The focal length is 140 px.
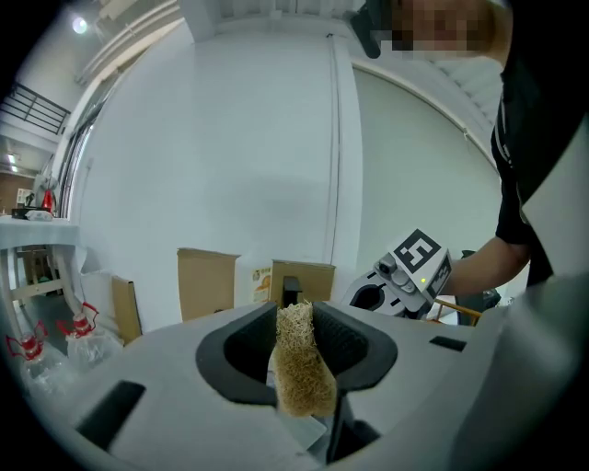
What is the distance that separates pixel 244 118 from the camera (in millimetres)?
499

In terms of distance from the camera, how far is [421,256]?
0.463ft

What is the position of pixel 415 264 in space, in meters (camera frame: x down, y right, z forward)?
(0.039, 0.154, 0.142)

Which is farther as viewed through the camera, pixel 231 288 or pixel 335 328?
pixel 231 288

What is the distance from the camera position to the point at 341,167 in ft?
1.641

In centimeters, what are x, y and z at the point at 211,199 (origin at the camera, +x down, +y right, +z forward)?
(-13.7, -32.4, 48.7)

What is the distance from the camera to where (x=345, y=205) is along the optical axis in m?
0.498

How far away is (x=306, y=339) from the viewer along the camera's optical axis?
100mm

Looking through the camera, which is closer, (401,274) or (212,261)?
(401,274)

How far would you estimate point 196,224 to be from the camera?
1.579 feet

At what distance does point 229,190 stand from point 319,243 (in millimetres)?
398

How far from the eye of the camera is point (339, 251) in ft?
1.624

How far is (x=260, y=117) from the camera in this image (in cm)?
50.4

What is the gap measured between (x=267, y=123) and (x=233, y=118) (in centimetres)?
16.9

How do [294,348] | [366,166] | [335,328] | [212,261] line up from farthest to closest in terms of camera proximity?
[366,166] → [212,261] → [294,348] → [335,328]

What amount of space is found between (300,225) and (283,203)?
0.102 meters

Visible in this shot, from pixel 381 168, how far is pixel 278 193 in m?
0.680
